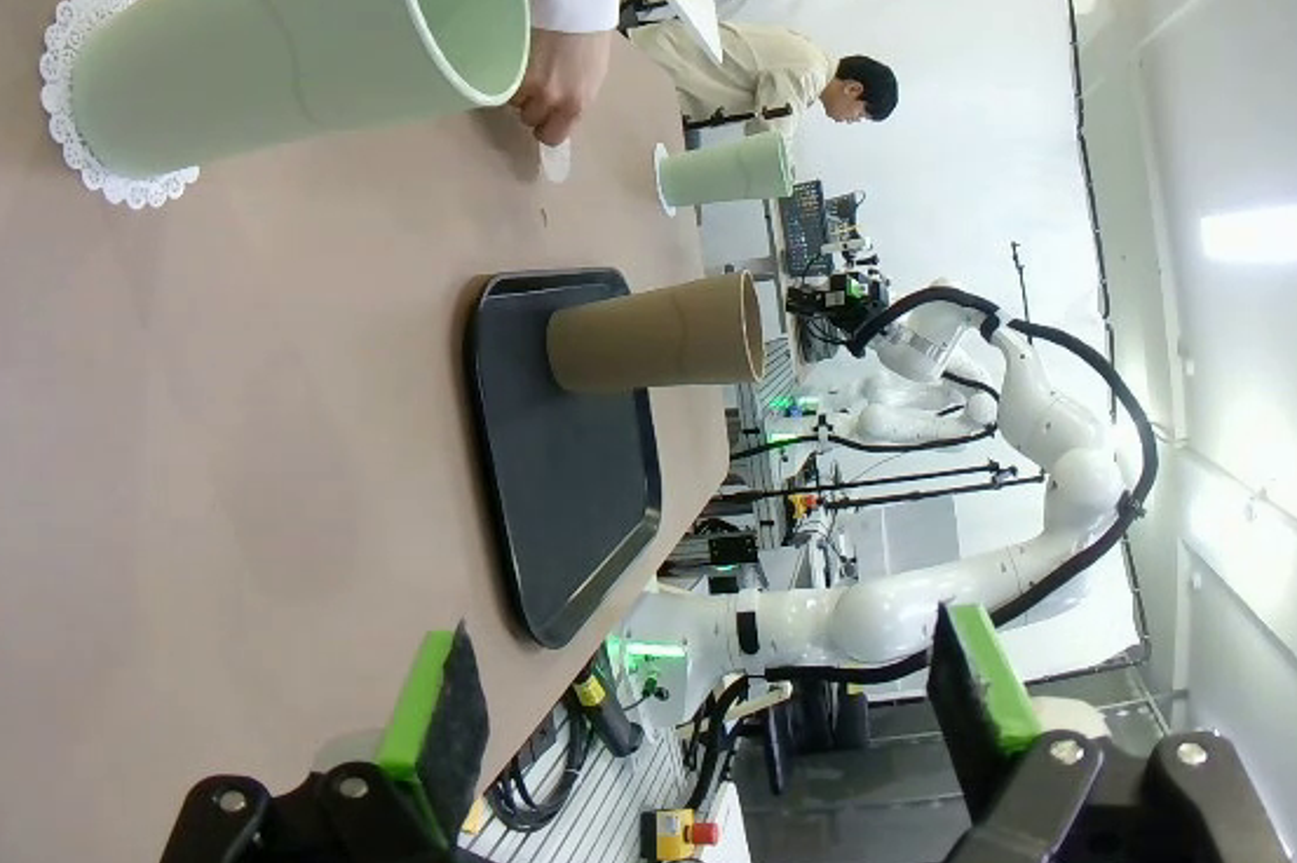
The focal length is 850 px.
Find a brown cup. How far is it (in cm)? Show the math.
Position in the image: (693, 331)
Endpoints: (649, 292), (659, 385)
Size in pixels = sqrt((659 - 649)**2 + (385 - 292)**2) = 94 px
Real size ~ 6.9 cm
Depth = focal length * real size / size in pixels = 850 * 6.9 / 94 = 62.4 cm
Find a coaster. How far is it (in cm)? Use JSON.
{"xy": [92, 1], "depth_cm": 24.0}
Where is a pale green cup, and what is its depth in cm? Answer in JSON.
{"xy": [369, 8], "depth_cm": 19.8}
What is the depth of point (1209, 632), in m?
3.365
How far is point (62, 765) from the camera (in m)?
0.190
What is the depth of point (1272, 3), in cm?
244.0
